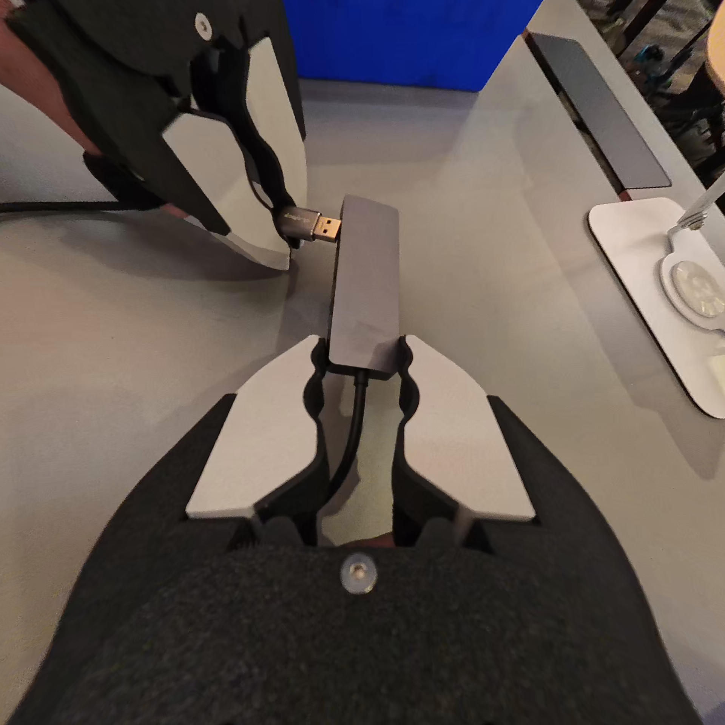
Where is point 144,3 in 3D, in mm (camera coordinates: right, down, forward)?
(-60, -99, 84)

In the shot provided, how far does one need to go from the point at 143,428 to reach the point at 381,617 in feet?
0.51

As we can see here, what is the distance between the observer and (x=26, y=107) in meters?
0.19

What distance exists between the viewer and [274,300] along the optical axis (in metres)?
0.19

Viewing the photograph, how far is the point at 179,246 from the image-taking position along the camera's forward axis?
7.31 inches

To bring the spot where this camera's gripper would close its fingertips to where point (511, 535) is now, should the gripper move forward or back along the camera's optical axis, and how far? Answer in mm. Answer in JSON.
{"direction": "back", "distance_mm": 85}

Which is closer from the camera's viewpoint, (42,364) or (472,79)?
(42,364)

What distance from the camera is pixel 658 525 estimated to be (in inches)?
8.47

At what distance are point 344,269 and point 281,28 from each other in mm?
98

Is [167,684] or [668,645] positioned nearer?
[167,684]

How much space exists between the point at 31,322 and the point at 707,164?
264.1 centimetres

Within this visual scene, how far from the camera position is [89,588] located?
0.166 ft

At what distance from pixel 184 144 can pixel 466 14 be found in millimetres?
287

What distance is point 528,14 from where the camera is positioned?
0.26 m

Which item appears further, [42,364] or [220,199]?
[42,364]

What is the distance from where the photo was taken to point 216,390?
16.6cm

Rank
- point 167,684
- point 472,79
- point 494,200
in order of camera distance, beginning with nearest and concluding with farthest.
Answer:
point 167,684
point 494,200
point 472,79

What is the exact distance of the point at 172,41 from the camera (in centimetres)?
9.2

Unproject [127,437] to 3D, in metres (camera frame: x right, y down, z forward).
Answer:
(-0.115, 0.037, 0.149)

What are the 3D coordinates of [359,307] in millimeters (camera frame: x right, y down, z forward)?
(-1, -25, 139)

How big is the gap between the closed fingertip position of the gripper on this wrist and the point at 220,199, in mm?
84

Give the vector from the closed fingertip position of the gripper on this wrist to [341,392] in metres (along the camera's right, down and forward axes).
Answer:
(-0.012, 0.028, 0.042)

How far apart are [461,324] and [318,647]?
210mm

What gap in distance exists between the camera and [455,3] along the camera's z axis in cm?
23.7

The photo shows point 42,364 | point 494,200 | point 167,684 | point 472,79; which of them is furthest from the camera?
point 472,79

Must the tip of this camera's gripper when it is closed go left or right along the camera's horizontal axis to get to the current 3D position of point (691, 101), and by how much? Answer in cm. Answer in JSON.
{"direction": "right", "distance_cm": 204.1}

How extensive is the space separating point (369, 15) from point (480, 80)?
14.1 cm
